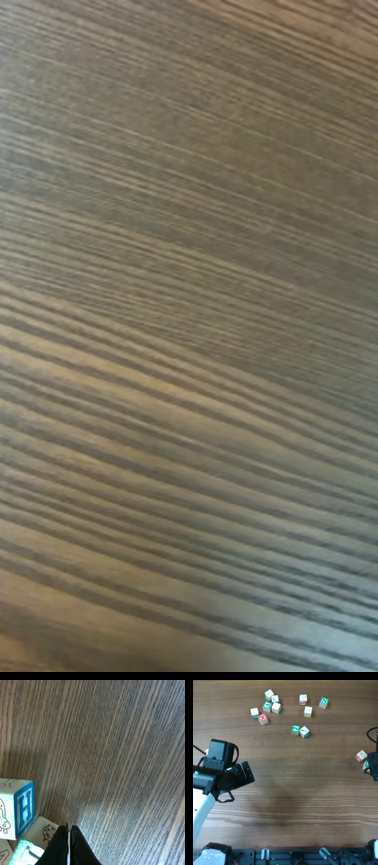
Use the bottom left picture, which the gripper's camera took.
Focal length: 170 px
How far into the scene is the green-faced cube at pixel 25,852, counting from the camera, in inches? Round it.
4
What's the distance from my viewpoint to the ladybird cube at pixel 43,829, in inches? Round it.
4
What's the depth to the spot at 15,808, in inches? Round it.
4
